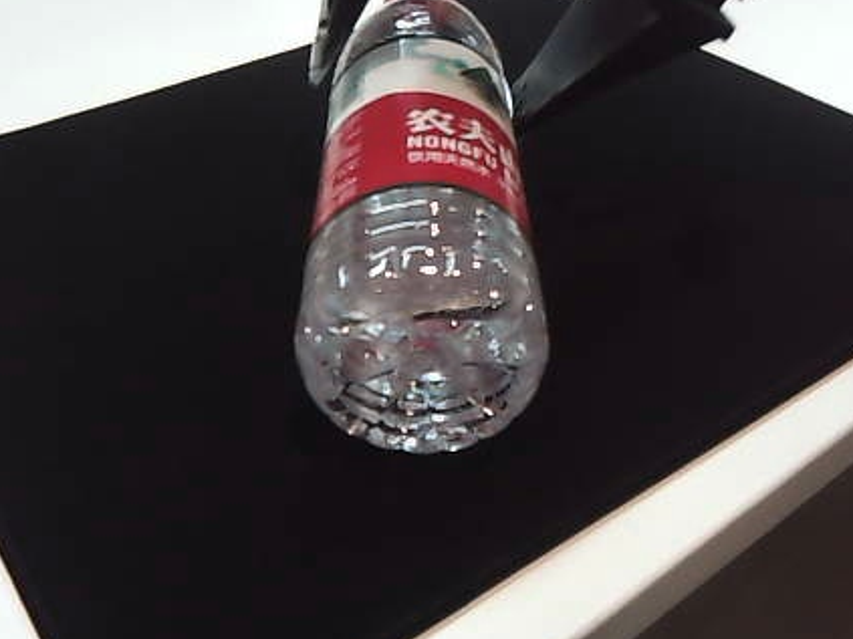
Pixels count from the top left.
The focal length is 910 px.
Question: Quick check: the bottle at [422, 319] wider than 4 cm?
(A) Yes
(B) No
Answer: A

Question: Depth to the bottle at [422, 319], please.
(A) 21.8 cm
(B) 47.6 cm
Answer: A

